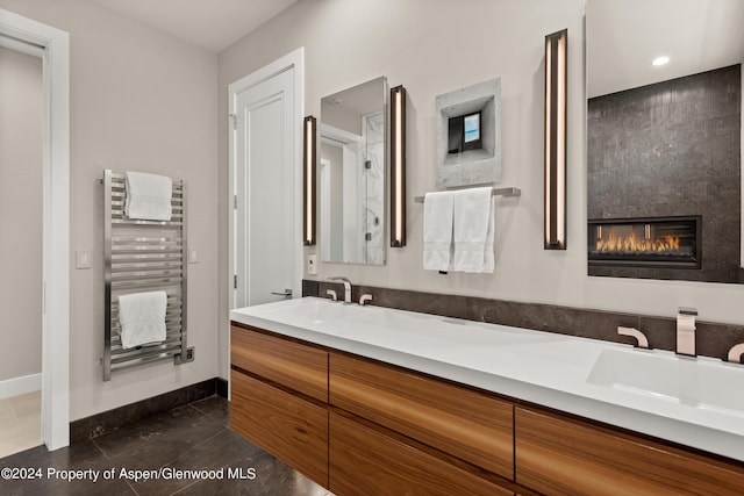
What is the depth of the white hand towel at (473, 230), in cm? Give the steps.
Opposite edges: (474, 187), (473, 272)
True size ≈ 35.4 cm
Apparent size = sqrt((474 - 473)^2 + (272 - 187)^2) = 85 px
Focal length ≈ 370 px
Depth = focal length * true size / apparent size = 370 * 35.4 / 85 = 154.1 cm
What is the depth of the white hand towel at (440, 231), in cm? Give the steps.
Opposite edges: (439, 191), (436, 270)
True size ≈ 35.2 cm
Apparent size = sqrt((439 - 436)^2 + (270 - 191)^2) = 79 px
Depth = focal length * true size / apparent size = 370 * 35.2 / 79 = 164.9 cm
